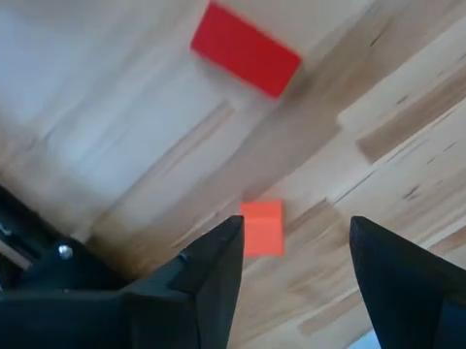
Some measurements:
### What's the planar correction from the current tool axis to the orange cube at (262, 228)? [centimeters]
Left: 1.8 cm and down: 5.1 cm

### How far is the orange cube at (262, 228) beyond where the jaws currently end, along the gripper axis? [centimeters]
Around 9.4 cm

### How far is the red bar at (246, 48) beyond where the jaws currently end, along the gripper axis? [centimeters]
Around 10.1 cm

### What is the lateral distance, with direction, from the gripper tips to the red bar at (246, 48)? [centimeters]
Left: 2.7 cm

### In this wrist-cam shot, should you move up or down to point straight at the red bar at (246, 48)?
Up

